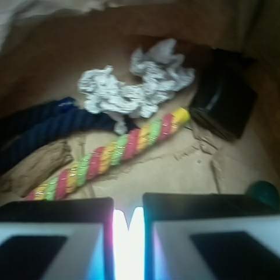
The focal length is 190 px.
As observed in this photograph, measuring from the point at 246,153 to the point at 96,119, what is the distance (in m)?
0.133

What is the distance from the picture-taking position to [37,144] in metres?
0.146

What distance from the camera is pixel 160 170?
0.168m

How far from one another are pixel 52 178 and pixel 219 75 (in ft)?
0.486

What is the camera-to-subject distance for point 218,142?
17.4 cm

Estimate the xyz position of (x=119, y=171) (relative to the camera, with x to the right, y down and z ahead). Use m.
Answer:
(-0.017, 0.027, 0.164)

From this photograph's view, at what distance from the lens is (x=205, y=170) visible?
6.72 inches

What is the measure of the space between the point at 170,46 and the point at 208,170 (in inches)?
4.14

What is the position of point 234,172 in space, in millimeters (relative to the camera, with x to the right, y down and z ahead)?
(82, 28, 171)

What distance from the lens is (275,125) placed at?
0.167m

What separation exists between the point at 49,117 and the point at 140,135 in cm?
7.5

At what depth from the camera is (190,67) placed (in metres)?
0.158

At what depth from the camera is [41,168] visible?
0.475 ft

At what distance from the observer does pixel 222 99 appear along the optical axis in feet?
0.483

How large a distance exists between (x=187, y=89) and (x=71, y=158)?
0.114 m

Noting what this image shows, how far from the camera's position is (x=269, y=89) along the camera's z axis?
15.7 cm

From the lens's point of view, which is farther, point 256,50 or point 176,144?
point 176,144

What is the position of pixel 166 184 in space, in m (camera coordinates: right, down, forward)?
(0.023, 0.038, 0.166)

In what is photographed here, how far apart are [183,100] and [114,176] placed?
87 mm
